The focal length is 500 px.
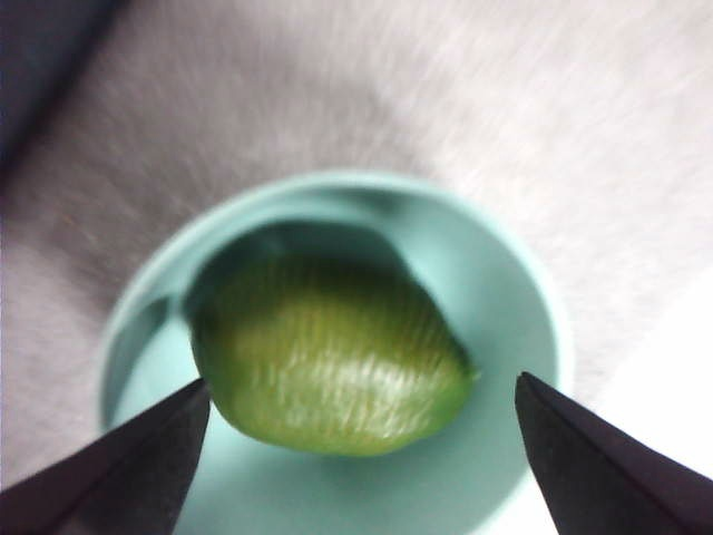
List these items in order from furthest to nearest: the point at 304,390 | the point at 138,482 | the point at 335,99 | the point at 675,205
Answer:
the point at 675,205, the point at 335,99, the point at 304,390, the point at 138,482

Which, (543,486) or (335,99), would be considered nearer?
(543,486)

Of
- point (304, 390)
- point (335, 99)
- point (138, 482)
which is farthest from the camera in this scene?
point (335, 99)

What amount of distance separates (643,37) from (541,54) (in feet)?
0.119

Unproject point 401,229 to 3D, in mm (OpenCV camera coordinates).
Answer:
(11, -11, 147)

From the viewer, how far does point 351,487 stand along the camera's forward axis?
0.577ft

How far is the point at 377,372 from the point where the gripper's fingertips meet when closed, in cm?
1.6

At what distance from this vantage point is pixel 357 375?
13.7 centimetres

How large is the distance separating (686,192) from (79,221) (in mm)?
211

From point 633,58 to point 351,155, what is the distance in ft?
0.329

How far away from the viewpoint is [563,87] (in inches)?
6.65

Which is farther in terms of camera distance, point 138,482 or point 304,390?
point 304,390

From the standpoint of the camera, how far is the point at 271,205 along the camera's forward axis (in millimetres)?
142

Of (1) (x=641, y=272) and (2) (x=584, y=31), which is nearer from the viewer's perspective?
(2) (x=584, y=31)

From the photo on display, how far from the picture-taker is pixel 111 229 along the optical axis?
0.157m

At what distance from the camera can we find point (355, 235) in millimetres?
152

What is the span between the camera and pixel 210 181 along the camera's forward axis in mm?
158

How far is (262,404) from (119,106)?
3.72 inches

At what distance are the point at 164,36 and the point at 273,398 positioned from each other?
0.346 ft

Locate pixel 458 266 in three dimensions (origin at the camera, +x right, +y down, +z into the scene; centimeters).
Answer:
(2.7, 0.0, 14.9)

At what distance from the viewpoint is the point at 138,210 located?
0.515 ft

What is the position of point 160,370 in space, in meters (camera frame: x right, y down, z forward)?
(-0.061, 0.031, 0.153)

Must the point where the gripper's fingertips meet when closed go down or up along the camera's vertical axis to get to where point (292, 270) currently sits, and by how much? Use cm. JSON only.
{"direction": "up", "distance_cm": 2.9}

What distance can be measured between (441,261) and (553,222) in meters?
0.058

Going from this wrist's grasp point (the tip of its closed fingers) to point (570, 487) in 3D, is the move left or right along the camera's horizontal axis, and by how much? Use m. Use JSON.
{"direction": "right", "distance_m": 0.038}

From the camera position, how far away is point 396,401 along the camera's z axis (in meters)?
0.143

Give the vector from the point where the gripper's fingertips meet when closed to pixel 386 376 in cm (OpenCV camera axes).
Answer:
(0.5, 0.0, 1.7)
